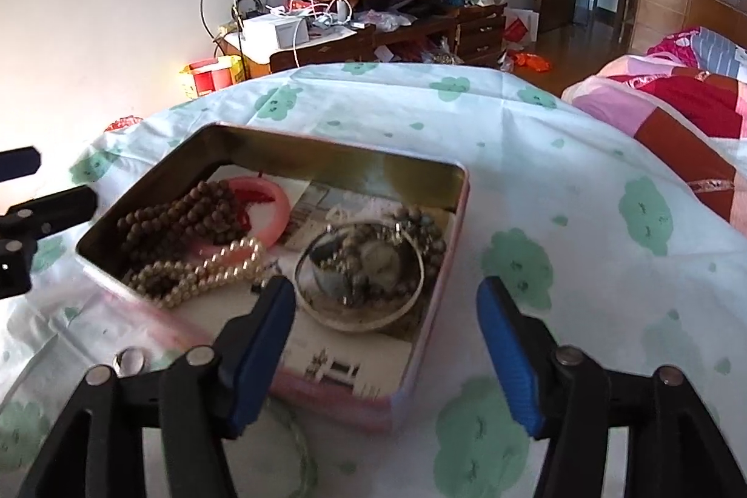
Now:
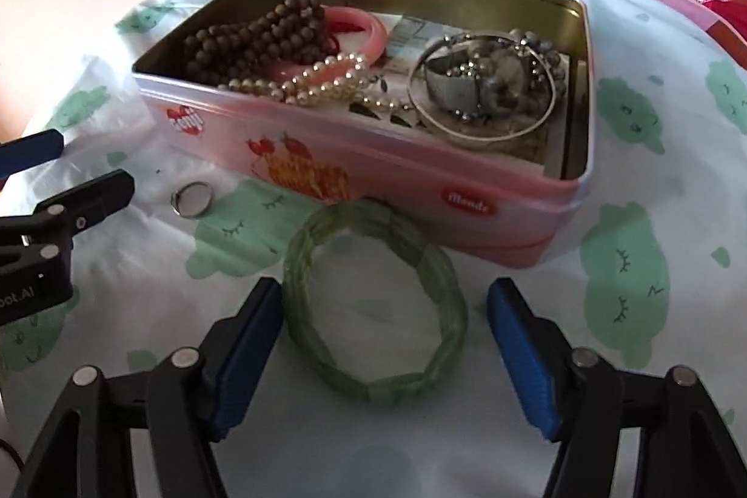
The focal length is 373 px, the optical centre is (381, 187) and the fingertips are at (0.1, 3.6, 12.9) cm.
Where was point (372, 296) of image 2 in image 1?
[259, 452]
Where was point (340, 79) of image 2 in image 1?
[240, 266]
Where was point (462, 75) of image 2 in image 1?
[336, 271]
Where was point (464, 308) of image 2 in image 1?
[315, 472]
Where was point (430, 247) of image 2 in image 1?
[296, 423]
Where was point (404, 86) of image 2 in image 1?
[294, 270]
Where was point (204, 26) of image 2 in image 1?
[132, 209]
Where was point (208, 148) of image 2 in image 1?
[140, 320]
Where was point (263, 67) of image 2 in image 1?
[183, 246]
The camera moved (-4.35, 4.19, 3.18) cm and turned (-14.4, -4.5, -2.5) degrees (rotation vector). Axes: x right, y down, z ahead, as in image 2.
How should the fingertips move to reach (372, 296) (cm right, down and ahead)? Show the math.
Match in image 1: (259, 452)
Lens distortion: too large to triangulate
Estimated depth ≈ 12.2 cm
Right of the camera = (x - centre x) · depth / focal length = (372 - 381) · 12.2 / 373 = -0.3 cm
Down from the camera = (y - centre y) · depth / focal length = (296 - 187) · 12.2 / 373 = 3.6 cm
From the fingertips = (right, down, depth) - fingertips = (-0.3, 3.6, 12.2) - (0.1, 3.6, 12.9) = (-0.4, 0.0, -0.7) cm
If I closed now, would that point be between the fingertips? yes
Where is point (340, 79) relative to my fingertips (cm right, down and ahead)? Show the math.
Match in image 1: (240, 266)
Lens distortion: too large to triangulate
Estimated depth ≈ 16.7 cm
Right of the camera ≈ -1.9 cm
Down from the camera ≈ -5.0 cm
From the fingertips = (right, down, depth) - fingertips = (-1.9, -5.0, 16.7) - (0.1, 3.6, 12.9) = (-2.0, -8.6, 3.8) cm
If I closed now, would that point be between the fingertips? no
